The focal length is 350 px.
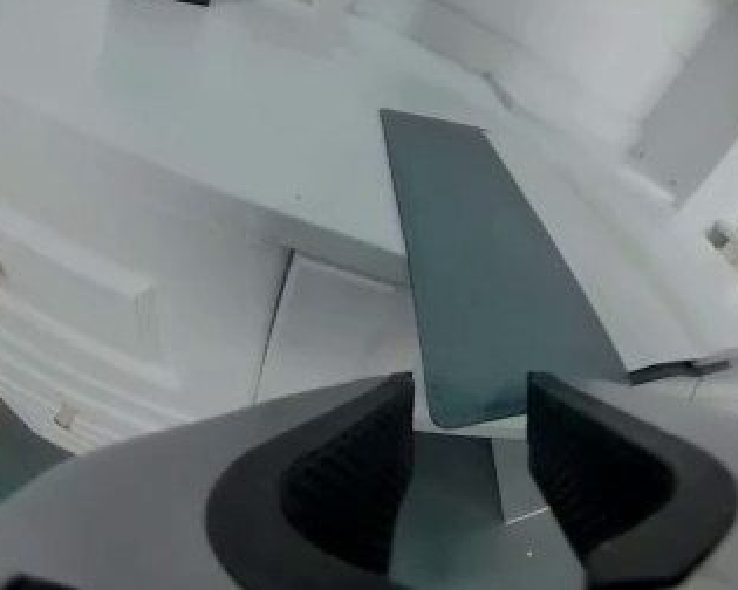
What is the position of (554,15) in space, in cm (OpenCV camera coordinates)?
(32.6, -51.9, 46.0)

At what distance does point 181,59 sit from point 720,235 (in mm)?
1343

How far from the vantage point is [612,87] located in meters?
0.540

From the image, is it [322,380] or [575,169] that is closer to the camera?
[322,380]

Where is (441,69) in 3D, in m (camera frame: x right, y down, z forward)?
(0.094, -0.329, 0.441)

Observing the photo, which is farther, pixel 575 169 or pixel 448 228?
pixel 575 169

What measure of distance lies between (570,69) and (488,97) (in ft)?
0.953

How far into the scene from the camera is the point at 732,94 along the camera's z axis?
35.7cm

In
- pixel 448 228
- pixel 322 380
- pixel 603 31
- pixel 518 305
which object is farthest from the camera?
pixel 603 31

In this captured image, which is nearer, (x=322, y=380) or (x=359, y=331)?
(x=359, y=331)

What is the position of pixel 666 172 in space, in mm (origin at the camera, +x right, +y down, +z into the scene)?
(597, -225, 520)

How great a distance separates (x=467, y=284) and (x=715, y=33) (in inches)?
34.56

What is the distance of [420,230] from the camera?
0.151 metres

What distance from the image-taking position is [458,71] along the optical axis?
0.484 meters

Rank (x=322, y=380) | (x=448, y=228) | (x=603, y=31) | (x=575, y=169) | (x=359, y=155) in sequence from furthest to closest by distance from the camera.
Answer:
1. (x=603, y=31)
2. (x=575, y=169)
3. (x=322, y=380)
4. (x=359, y=155)
5. (x=448, y=228)

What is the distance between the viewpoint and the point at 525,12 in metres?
0.469

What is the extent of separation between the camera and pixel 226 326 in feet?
0.615

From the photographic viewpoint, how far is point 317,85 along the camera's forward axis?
22.6 cm

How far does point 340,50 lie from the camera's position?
30.7cm

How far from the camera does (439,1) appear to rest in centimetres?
48.2

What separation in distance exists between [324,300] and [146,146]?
3.80 inches

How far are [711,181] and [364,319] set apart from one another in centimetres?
70.2

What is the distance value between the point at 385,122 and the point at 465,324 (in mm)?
155
